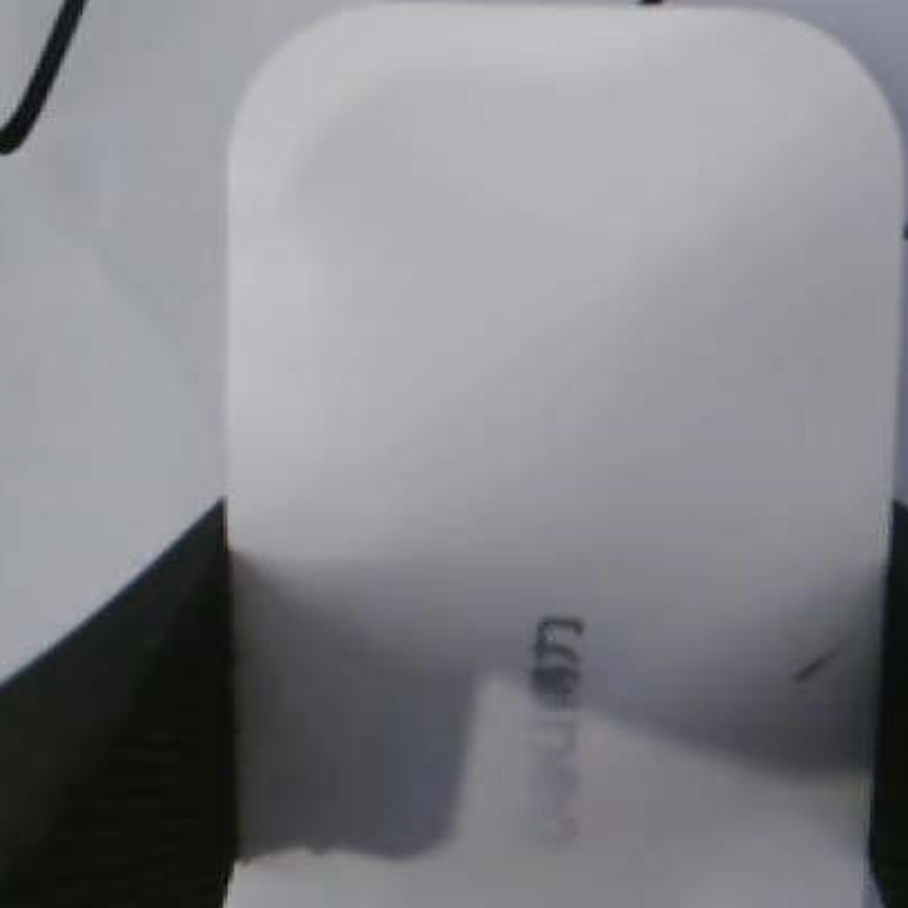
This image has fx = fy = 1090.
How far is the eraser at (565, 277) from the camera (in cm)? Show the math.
Real size ~ 6.5 cm
Edges: (562, 708), (567, 7)
Apparent size = sqrt((567 - 562)**2 + (708 - 7)**2) = 701 px
Depth = focal length * real size / apparent size = 1090 * 6.5 / 701 = 10.1 cm
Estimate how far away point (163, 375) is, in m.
0.154
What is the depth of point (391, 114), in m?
0.101
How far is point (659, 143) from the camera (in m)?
0.101
